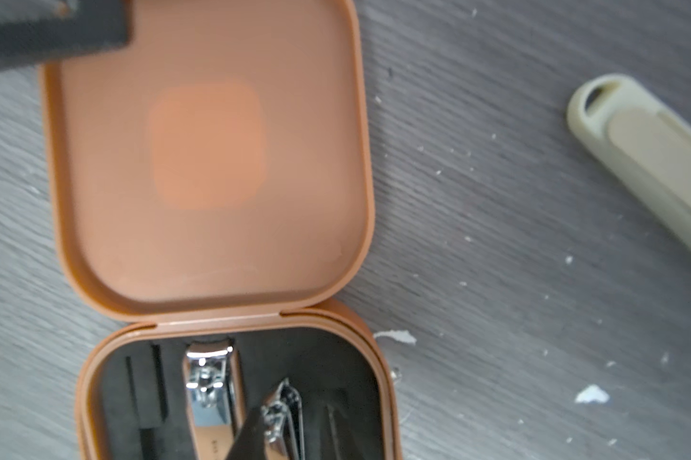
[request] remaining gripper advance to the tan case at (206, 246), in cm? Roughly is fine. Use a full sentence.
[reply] In the pointing direction, the distance still to close between the jaws and the tan case at (206, 246) is 4 centimetres.
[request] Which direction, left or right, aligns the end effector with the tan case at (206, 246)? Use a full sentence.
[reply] Measured against the claw, the tan case at (206, 246) lies left.
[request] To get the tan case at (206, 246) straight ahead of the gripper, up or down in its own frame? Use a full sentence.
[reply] In gripper coordinates, the vertical direction toward the tan case at (206, 246) is up.
